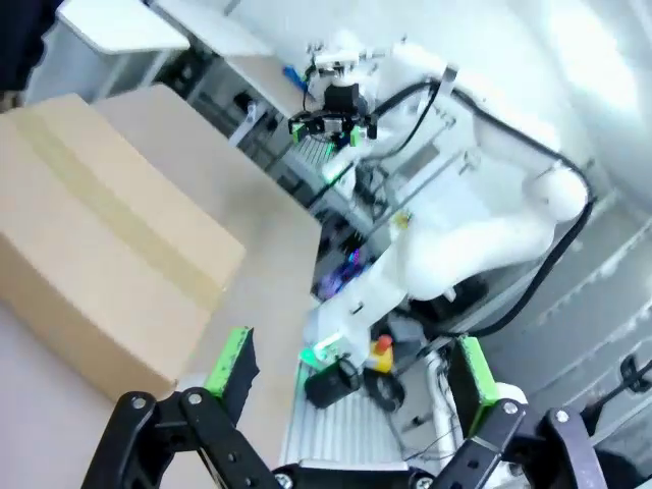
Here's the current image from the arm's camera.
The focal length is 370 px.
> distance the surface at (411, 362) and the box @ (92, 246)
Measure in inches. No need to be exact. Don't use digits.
Thirty-eight inches.
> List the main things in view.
There is a taped cardboard box, a table, a white robot arm with a black cable, black gripper fingers with green pads, and a red and yellow button.
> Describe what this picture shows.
A gripper with green-lined black fingers is held above a table with a cardboard box on it, while a white robot arm stands nearby in a cluttered workspace.
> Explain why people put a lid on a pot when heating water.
A lid traps heat and steam, so the water boils sooner and less energy is wasted.
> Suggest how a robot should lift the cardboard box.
Support it from opposite sides.
